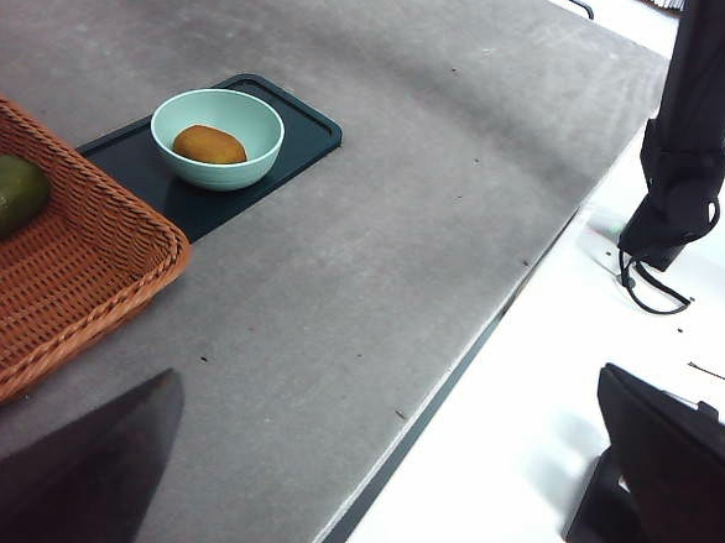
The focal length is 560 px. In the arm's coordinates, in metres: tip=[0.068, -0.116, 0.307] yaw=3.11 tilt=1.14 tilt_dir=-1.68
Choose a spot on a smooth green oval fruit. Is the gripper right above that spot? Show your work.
Smooth green oval fruit: pixel (19, 189)
Going straight down, the gripper lands: below the image
Error right in the image ≈ -0.265 m
Error up in the image ≈ 0.283 m
Image right, in the arm's axes = (cos(yaw), sin(yaw)) = (cos(3.11), sin(3.11)) = (-1.000, 0.032)
Image up, in the arm's axes = (-sin(yaw), cos(yaw)) = (-0.032, -1.000)
Move = error right × image right + error up × image up = -0.265 × (-1.000, 0.032) + 0.283 × (-0.032, -1.000) = (0.256, -0.291) m
Goal = tip + move = (0.068, -0.116) + (0.256, -0.291) = (0.324, -0.407) m
Length of the move = √(0.256² + (-0.291)²) = 0.388 m
Lined up (within 0.02 m)? 0.388 ≥ 0.02, so no
